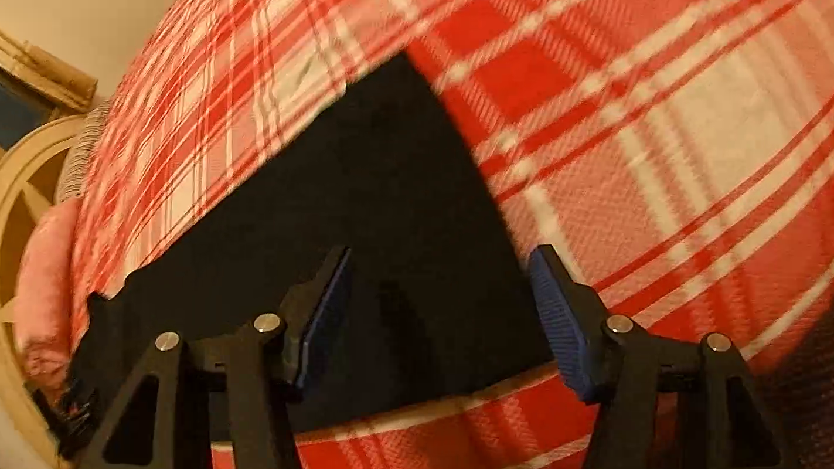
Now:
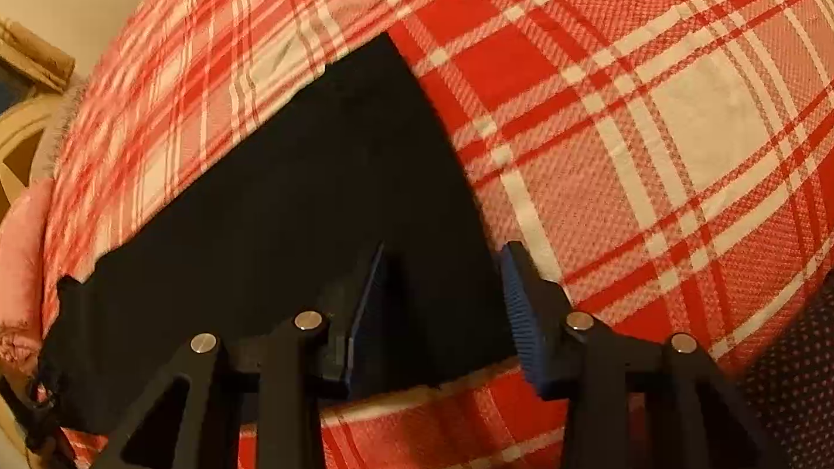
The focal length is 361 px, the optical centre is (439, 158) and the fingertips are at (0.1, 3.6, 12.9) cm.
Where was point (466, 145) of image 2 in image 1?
[487, 159]
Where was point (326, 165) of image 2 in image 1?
[352, 182]
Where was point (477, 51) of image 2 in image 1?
[496, 63]
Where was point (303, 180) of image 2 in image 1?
[330, 198]
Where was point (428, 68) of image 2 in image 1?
[448, 83]
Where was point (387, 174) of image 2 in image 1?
[412, 190]
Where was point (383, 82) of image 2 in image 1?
[403, 99]
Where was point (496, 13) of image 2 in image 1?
[513, 24]
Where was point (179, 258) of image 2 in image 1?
[209, 275]
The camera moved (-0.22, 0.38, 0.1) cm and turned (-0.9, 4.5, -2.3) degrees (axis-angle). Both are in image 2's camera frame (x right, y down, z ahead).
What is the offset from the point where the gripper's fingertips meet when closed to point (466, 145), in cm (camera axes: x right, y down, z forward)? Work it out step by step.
Same point in image 1: (487, 159)
Lens distortion: small
Without the rotation = (487, 159) rotated by (0.9, -4.5, 2.3) degrees = (458, 155)
Disparity in y = 155 - 145 = 10 px
Pixels from centre = 155 - 158 = -3 px
Depth = (focal length · move down - pixels from centre · move ahead) / disparity = (361 · 0.38 - (-3) · 0.1) / 10 = (137.18 - (-0.3)) / 10 = 137.48 / 10 = 13.7 cm
Right of the camera = (x - centre x) · depth / focal length = (466 - 439) · 13.7 / 361 = 1.0 cm
Down from the camera = (y - centre y) · depth / focal length = (145 - 158) · 13.7 / 361 = -0.5 cm
From the fingertips = (right, down, depth) - fingertips = (1.0, -0.5, 13.7) - (0.1, 3.6, 12.9) = (0.9, -4.1, 0.8) cm
Would the fingertips close on that exact spot? no
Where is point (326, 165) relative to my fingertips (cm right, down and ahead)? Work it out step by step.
Same point in image 1: (352, 182)
Lens distortion: small
Without the rotation = (352, 182) rotated by (0.9, -4.5, 2.3) degrees = (321, 173)
Disparity in y = 173 - 165 = 8 px, too small to triangulate
Depth by eye ≈ 16.1 cm
Right of the camera ≈ -5.2 cm
Down from the camera ≈ 0.3 cm
From the fingertips = (right, down, depth) - fingertips = (-5.2, 0.3, 16.1) - (0.1, 3.6, 12.9) = (-5.3, -3.3, 3.2) cm
Would the fingertips close on that exact spot? no
